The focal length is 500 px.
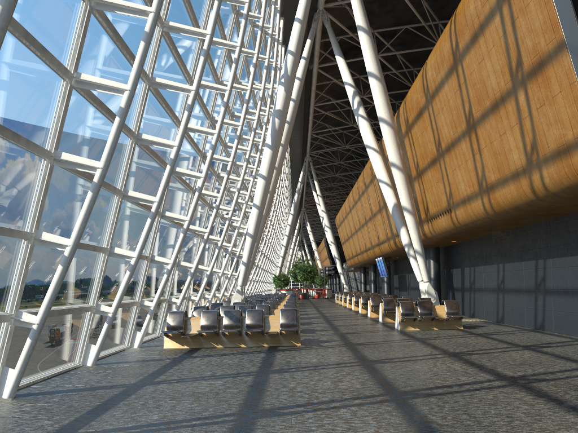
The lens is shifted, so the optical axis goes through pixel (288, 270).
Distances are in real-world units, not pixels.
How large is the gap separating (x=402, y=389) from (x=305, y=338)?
6744mm

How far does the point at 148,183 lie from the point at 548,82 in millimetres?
8154

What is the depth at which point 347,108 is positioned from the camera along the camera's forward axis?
4358 cm

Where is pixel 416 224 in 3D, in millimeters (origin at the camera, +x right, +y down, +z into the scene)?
(4870, -1776, 19041)

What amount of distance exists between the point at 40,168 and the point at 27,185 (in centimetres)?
34

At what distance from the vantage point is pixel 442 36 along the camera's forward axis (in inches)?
513

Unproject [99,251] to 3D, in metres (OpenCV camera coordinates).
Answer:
(-3.42, -0.35, 9.00)

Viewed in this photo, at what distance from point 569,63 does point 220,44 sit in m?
7.80

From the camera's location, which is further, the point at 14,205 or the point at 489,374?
the point at 489,374

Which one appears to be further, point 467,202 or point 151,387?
point 467,202

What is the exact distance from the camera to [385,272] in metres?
30.3

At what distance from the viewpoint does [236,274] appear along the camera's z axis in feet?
84.1

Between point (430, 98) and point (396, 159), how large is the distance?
12.9 ft

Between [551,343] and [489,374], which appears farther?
[551,343]

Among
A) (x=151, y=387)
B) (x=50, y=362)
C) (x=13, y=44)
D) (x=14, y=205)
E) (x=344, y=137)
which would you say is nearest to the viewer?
(x=13, y=44)

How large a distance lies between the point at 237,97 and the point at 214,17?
912cm

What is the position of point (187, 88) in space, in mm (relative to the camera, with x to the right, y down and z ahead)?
(-1924, -3453, 9448)

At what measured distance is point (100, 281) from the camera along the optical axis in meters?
9.37

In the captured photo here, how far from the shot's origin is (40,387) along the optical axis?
7.34m

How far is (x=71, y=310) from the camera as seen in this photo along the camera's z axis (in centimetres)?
843

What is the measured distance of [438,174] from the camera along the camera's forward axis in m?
16.0

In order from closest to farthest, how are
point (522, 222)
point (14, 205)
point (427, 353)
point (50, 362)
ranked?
1. point (14, 205)
2. point (50, 362)
3. point (427, 353)
4. point (522, 222)

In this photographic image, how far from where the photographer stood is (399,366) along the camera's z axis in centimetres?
844
